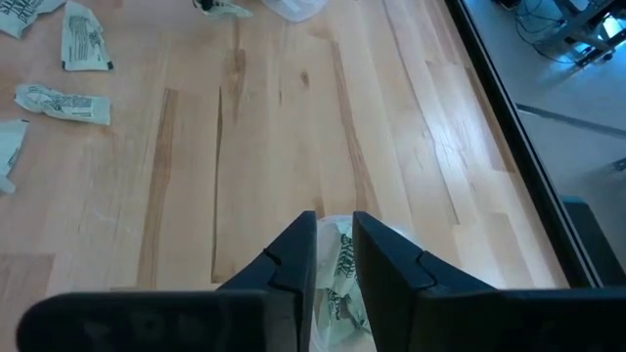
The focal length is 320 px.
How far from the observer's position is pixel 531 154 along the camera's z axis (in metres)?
0.378

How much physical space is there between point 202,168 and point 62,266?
0.334 feet

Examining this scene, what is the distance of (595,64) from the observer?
2971mm

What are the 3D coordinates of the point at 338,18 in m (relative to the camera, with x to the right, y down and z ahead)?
(0.035, -0.193, 0.394)

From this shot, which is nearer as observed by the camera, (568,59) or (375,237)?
(375,237)

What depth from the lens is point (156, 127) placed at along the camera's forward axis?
239mm

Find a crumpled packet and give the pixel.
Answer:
(343,251)

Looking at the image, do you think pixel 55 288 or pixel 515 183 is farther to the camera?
pixel 515 183

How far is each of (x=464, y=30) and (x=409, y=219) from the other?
36.2 centimetres

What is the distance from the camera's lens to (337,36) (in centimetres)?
37.5

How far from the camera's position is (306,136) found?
28.9cm

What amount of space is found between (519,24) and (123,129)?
348.7 centimetres

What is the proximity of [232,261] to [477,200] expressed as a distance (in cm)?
25.9

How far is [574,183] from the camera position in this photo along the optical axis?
191.7 cm

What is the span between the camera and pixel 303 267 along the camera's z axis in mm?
68

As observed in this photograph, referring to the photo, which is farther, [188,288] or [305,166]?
[305,166]

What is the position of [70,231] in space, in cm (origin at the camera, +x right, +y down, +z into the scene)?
(-14.3, 3.4, 18.9)

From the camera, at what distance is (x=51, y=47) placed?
238mm
